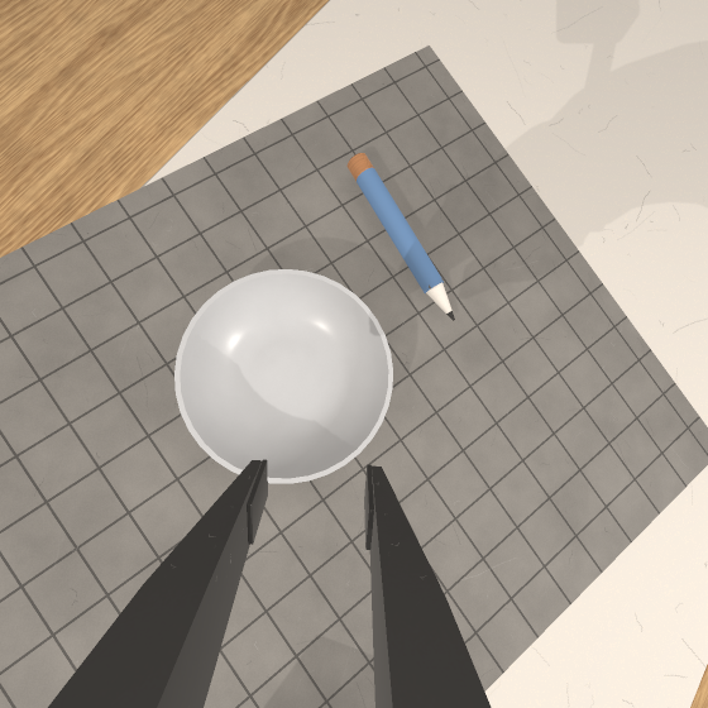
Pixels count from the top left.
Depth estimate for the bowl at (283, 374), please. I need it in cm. 26.7
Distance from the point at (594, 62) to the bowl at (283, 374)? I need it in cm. 39.7
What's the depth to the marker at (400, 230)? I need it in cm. 28.5
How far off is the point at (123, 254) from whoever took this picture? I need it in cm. 26.6
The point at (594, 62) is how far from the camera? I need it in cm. 36.1
